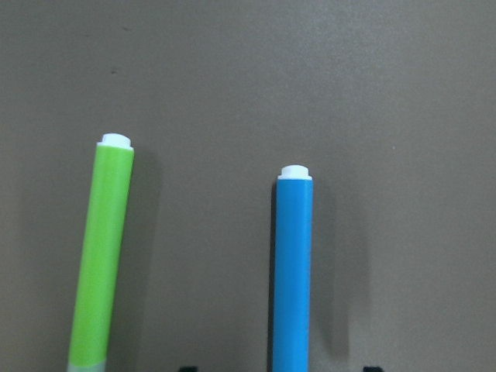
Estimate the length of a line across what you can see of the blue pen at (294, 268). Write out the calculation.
True span: about 1.6 cm
Edge pixels: (273, 268), (310, 269)
Span in pixels = sqrt((310 - 273)^2 + (269 - 268)^2) = 37 px
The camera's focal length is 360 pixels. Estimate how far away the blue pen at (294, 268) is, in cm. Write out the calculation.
Depth = focal length * true span / span in pixels = 360 * 1.6 / 37 = 15.6 cm
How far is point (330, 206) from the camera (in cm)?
16.4
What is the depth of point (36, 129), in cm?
15.9
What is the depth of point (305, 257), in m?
0.147
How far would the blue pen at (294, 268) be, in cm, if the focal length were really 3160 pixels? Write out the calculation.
Depth = focal length * true span / span in pixels = 3160 * 1.6 / 37 = 136.6 cm
